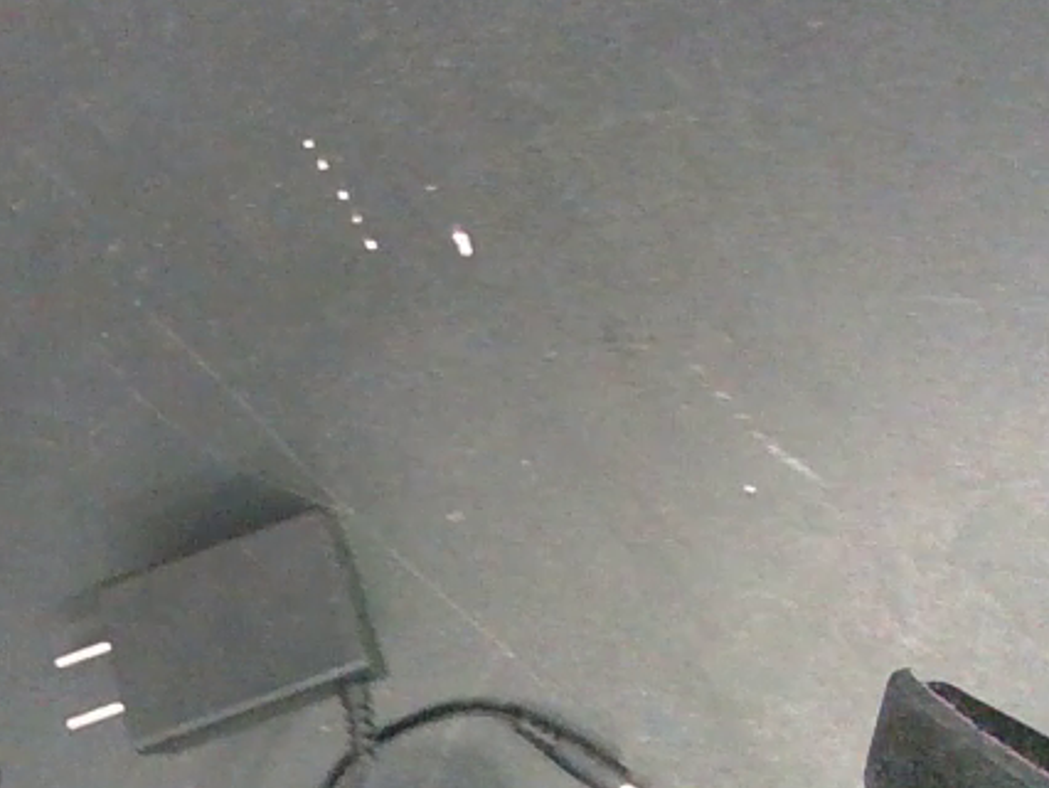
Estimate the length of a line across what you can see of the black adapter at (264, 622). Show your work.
Real size ≈ 5.0 cm
Edges: (115, 677), (358, 589)
Apparent size = √((358 − 115)² + (677 − 589)²) = 258 px
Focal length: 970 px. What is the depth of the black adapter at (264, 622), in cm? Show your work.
Depth = focal length × real size / apparent size = 970 × 5.0 / 258 = 18.8 cm
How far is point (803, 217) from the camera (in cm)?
21.8
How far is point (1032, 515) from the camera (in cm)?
21.6
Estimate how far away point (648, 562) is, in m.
0.22
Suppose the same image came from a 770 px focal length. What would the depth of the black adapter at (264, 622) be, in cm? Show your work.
Depth = focal length × real size / apparent size = 770 × 5.0 / 258 = 14.9 cm
